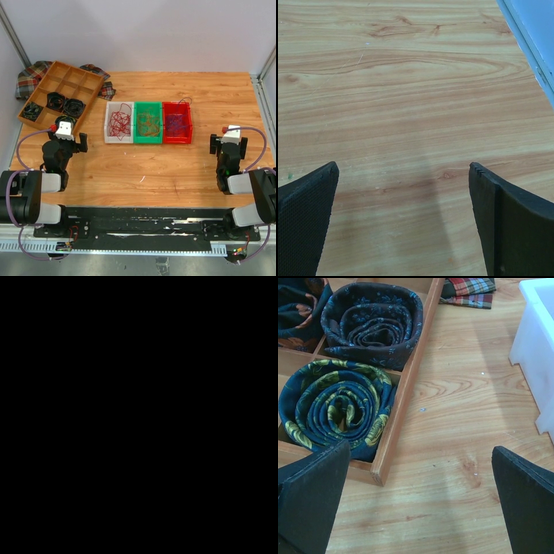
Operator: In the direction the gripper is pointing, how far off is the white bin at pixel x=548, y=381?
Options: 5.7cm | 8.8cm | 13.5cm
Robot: 8.8cm
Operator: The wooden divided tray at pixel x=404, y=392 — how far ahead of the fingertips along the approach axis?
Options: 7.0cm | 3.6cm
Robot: 7.0cm
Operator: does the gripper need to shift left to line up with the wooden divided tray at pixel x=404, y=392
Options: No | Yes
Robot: Yes
